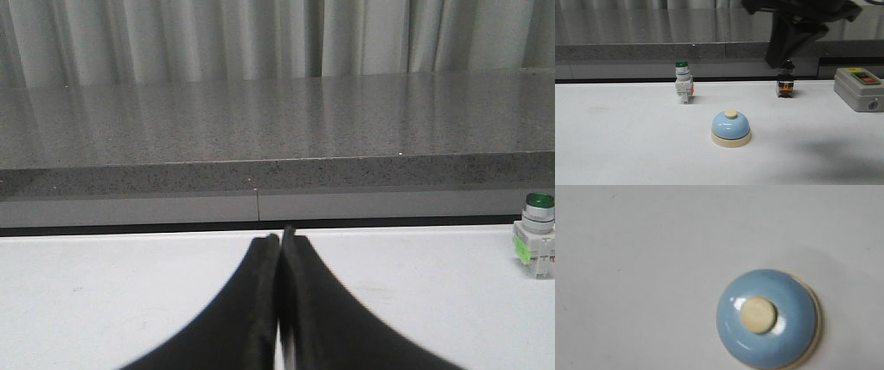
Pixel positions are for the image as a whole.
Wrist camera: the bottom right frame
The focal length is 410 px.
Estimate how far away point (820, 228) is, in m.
0.271
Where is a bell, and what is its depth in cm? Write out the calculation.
Position in the image: (767, 321)
Opposite edges: (716, 320), (820, 320)
Apparent span = 820 - 716 = 104 px
Physical span ≈ 6.5 cm
Depth = focal length · physical span / apparent span = 410 · 6.5 / 104 = 25.6 cm
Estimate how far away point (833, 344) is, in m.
0.263
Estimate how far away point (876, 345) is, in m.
0.259
